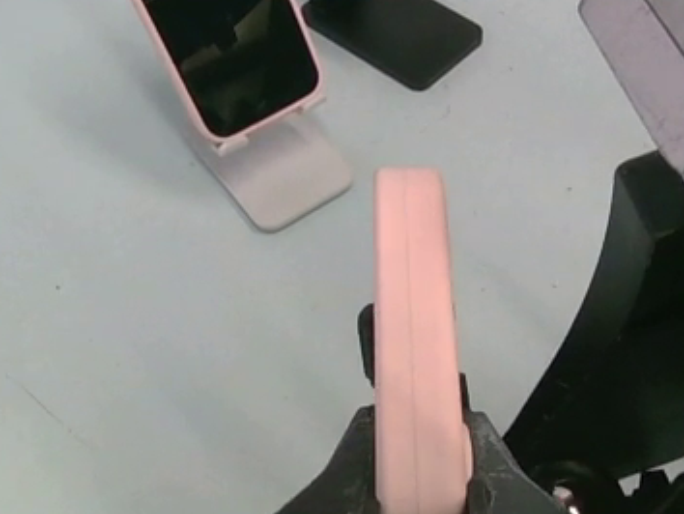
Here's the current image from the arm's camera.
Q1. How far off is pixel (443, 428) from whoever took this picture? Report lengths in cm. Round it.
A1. About 11 cm.

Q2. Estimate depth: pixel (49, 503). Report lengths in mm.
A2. Close to 368 mm.

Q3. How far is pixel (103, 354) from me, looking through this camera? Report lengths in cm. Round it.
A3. Somewhere near 41 cm.

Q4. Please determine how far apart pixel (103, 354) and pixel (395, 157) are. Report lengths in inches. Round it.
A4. Roughly 8 in.

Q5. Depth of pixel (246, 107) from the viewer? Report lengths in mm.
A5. Around 418 mm.

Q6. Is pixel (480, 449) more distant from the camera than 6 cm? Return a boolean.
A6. true

